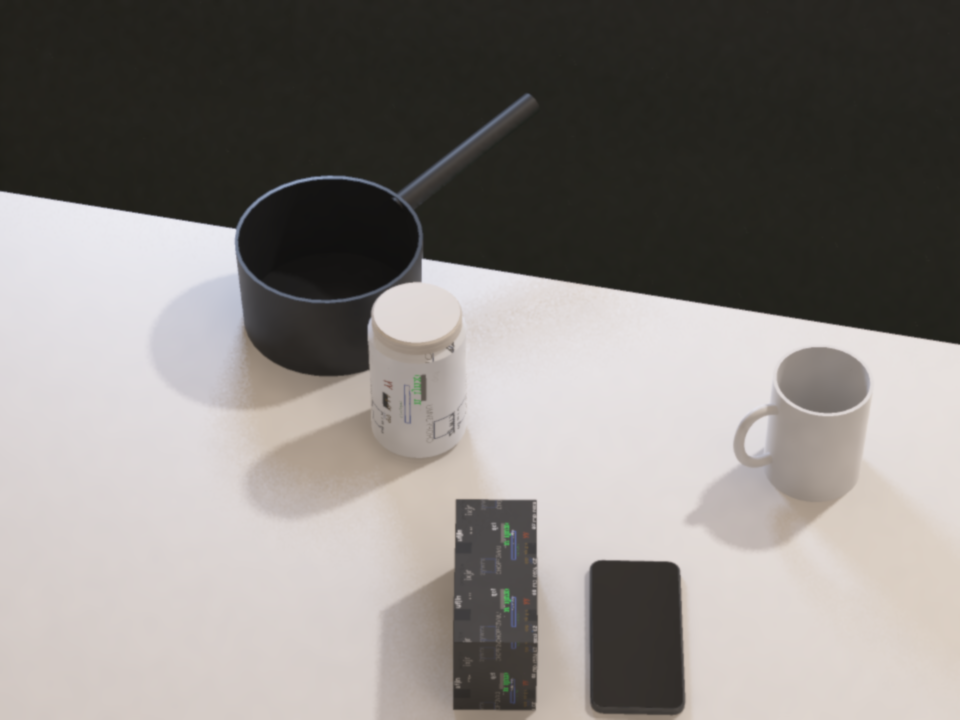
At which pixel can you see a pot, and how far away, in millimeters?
(340, 255), 2493 millimeters

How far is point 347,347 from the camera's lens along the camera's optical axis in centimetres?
236.0

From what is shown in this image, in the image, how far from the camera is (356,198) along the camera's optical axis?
2446mm

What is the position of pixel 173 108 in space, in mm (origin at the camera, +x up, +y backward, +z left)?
(272, -2848, 332)

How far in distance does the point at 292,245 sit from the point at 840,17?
1.906ft

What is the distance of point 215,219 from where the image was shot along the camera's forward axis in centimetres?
295.1

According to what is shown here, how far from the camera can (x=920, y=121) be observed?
8.629ft

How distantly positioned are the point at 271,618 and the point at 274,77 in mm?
791

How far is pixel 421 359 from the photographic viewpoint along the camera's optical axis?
2.224 m

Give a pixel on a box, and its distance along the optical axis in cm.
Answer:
[495,605], 208.3 cm

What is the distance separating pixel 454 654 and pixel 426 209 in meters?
0.893

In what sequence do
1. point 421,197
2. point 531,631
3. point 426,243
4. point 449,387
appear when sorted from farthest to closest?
point 426,243, point 421,197, point 449,387, point 531,631

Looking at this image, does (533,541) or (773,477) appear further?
(773,477)

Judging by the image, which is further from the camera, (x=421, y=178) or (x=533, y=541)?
(x=421, y=178)

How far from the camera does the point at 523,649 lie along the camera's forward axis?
6.764ft

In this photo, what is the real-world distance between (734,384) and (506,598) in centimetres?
39.5

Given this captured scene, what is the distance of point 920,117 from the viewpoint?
8.617 feet

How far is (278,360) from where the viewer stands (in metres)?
2.390

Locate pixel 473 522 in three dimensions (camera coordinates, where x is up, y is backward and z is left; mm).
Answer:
(-132, -2145, 5)
